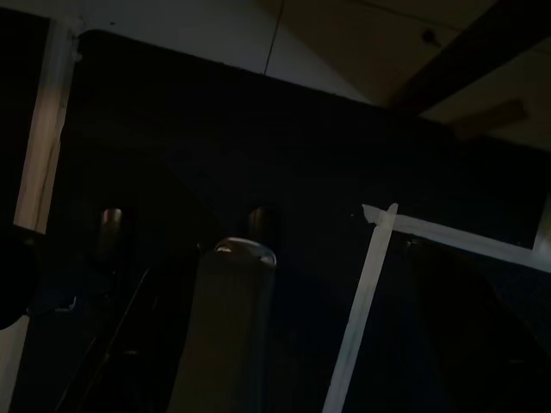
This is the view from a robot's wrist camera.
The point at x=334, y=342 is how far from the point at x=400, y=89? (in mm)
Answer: roughly 500 millimetres
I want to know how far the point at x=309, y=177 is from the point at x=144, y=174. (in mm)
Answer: roughly 311 millimetres
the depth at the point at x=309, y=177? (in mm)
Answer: roughly 657 millimetres
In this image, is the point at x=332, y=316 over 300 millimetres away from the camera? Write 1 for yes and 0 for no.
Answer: 1
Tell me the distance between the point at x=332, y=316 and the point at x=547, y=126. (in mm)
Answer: roughly 549 millimetres
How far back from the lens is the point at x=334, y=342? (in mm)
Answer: roughly 671 millimetres
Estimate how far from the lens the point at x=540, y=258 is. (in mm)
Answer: roughly 667 millimetres
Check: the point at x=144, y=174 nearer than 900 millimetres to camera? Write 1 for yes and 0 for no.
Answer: 1
